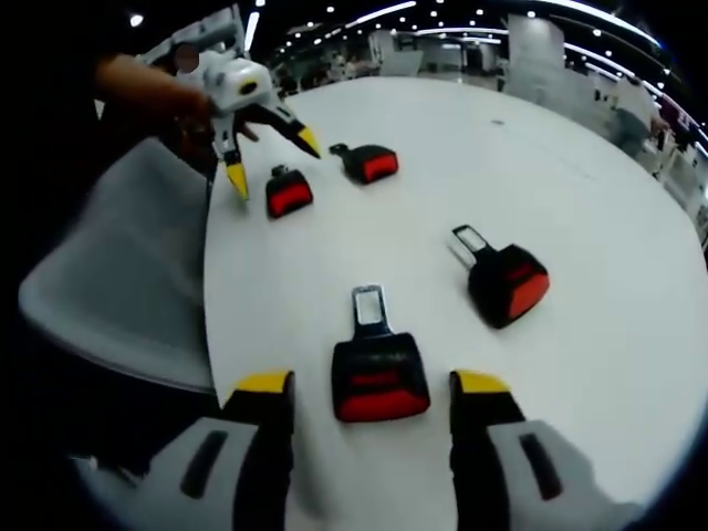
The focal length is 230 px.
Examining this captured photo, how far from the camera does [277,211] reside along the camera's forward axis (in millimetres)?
241

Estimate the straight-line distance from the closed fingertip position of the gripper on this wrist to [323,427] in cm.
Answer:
4.3

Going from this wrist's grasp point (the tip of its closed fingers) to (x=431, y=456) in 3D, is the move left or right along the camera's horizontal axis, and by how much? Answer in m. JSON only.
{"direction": "right", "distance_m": 0.035}

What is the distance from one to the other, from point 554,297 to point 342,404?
17.4 centimetres

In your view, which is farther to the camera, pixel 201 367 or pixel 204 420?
pixel 201 367

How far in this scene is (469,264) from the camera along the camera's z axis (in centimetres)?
17.2

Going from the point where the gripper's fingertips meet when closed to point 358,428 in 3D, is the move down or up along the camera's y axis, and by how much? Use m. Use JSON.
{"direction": "down", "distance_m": 0.030}

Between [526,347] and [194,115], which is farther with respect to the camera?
[194,115]

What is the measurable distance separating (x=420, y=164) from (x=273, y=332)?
0.265 m

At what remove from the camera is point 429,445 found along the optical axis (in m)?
0.101

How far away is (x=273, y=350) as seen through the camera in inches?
6.02

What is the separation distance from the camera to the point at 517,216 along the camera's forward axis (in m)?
0.199

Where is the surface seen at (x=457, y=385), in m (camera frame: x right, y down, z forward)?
(0.040, 0.049, 0.085)

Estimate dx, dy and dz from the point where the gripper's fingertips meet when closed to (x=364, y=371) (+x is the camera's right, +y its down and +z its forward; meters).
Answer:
(-0.003, -0.013, -0.018)

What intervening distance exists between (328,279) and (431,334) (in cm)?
9.1

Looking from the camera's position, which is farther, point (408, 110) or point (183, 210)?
point (408, 110)

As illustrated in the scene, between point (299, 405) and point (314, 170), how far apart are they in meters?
0.298

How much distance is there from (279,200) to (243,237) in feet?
0.196

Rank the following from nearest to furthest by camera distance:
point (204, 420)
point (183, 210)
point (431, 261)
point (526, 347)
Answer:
point (204, 420) → point (526, 347) → point (431, 261) → point (183, 210)

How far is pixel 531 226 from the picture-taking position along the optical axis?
0.614ft

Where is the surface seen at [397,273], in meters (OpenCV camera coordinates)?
(0.027, 0.002, 0.178)

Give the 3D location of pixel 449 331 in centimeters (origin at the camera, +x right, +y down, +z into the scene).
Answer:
(5.7, 4.0, 14.3)

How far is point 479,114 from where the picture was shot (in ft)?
1.457

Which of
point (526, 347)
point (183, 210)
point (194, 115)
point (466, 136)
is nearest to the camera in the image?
point (526, 347)

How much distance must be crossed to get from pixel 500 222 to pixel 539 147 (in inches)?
12.00

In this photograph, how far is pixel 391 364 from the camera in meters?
0.109

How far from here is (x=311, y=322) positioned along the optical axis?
163mm
